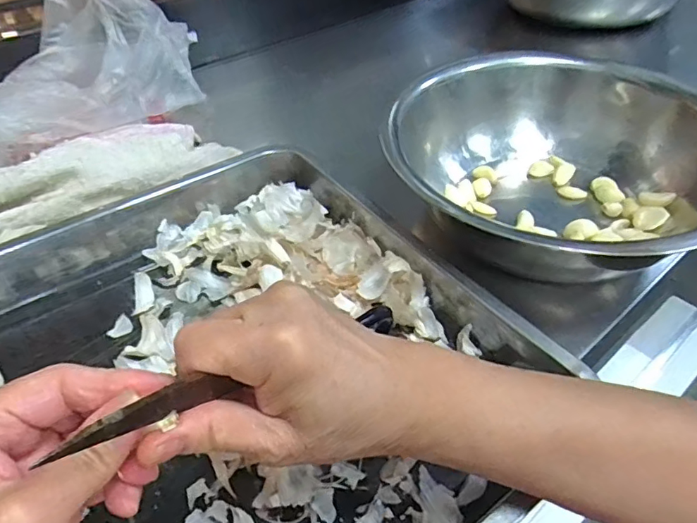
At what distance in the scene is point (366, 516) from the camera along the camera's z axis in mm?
313

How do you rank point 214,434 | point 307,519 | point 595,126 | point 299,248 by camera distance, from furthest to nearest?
point 595,126
point 299,248
point 307,519
point 214,434

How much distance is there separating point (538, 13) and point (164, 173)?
0.653m

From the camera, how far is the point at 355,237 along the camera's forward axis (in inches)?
17.90

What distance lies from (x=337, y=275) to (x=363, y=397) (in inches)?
8.08

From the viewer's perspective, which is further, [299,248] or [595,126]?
[595,126]

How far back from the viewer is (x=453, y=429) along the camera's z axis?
9.34 inches

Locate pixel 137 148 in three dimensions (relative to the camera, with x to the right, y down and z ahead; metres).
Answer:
(-0.212, -0.114, 0.539)

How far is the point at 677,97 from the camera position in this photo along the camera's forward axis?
0.456 metres

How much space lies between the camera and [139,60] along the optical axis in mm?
559

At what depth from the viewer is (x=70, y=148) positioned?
50.7 cm

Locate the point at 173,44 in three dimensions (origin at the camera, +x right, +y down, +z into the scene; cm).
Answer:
(-19.4, -24.3, 59.4)

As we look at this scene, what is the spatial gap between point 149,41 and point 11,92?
14.1cm

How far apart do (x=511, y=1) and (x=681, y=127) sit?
485 millimetres

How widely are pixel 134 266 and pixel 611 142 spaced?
0.463 metres

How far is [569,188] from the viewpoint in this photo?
0.521 metres

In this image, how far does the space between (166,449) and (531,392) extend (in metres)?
0.166

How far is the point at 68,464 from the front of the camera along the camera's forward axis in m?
0.186

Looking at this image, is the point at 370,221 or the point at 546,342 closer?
the point at 546,342

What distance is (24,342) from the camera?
40.9 cm

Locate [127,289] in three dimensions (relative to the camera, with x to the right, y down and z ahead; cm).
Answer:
(-18.3, 2.3, 44.4)

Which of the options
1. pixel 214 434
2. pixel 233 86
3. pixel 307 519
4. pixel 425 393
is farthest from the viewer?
pixel 233 86
